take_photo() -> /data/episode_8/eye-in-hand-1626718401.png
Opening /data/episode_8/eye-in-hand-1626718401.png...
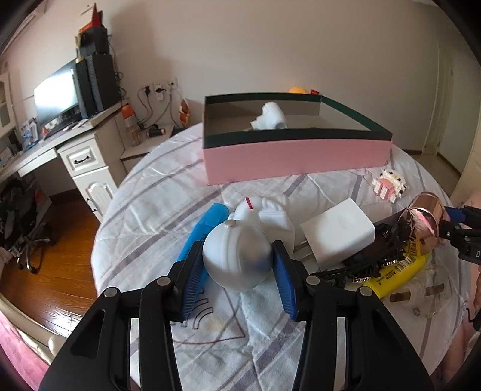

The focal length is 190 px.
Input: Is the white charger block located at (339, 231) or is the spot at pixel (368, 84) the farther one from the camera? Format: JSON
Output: {"value": "spot at pixel (368, 84)"}
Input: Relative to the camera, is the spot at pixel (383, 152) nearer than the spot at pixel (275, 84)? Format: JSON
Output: {"value": true}
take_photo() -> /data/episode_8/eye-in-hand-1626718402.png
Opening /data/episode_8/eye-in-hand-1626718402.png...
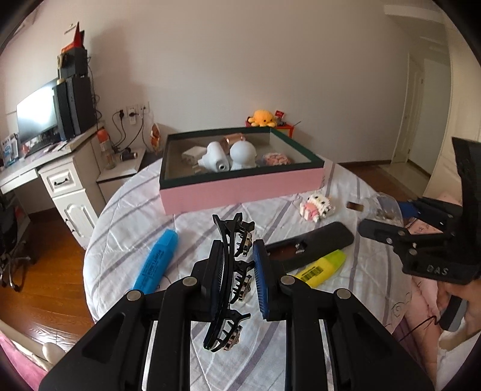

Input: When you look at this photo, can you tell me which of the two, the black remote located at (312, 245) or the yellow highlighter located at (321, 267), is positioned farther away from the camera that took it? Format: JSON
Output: {"value": "black remote"}
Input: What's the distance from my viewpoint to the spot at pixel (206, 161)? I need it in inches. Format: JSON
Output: {"value_in": 13.3}
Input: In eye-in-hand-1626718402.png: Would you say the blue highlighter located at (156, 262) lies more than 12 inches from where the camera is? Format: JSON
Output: {"value": false}
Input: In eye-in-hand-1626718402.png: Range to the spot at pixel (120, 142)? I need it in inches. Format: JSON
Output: {"value_in": 44.8}
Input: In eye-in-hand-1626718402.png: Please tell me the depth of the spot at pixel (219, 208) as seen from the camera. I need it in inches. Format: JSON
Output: {"value_in": 11.1}
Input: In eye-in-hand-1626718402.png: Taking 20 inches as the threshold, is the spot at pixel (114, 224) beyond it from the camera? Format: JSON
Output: {"value": false}
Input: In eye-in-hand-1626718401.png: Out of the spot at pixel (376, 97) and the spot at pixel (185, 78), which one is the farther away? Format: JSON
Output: {"value": "spot at pixel (376, 97)"}
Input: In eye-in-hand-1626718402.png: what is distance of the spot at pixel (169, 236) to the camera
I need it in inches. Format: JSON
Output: {"value_in": 8.5}
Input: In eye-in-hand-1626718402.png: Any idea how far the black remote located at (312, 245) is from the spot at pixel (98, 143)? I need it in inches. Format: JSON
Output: {"value_in": 48.8}
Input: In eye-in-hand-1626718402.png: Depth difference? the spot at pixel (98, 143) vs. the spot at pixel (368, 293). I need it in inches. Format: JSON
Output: {"value_in": 29.0}
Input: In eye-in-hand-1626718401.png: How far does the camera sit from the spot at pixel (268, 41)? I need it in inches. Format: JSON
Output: {"value_in": 36.3}
